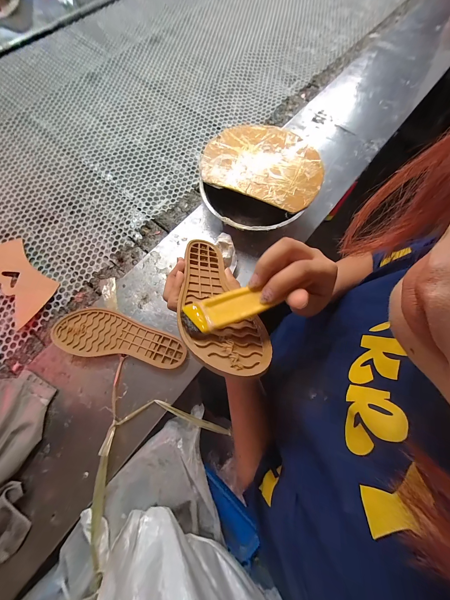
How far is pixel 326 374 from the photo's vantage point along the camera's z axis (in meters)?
0.23

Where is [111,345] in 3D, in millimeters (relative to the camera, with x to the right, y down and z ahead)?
(-195, 75, 394)

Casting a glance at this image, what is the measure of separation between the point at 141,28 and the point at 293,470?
46.55 inches

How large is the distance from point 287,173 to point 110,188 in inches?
16.27

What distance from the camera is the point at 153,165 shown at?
1.764 ft

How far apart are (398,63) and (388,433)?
1.01 meters

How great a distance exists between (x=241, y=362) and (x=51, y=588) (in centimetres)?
43.1

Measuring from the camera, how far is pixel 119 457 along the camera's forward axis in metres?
0.36

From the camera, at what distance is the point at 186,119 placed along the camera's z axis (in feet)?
1.90

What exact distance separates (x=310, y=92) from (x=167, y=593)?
3.391ft

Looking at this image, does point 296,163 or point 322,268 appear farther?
point 296,163

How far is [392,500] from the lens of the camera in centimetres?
13.8

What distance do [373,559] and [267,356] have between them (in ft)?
0.41

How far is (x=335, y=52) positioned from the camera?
0.67 m

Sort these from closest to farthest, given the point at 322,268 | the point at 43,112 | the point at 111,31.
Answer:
the point at 322,268
the point at 43,112
the point at 111,31

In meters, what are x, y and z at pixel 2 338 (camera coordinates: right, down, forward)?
(-0.416, 0.068, 0.431)

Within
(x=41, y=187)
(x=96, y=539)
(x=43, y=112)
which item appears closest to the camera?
(x=96, y=539)

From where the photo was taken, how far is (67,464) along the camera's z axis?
35.9 cm

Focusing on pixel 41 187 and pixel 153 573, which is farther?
pixel 41 187

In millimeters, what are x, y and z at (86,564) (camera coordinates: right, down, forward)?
(-183, 351, 324)

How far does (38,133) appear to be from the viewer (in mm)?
558

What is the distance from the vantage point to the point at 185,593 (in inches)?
9.27
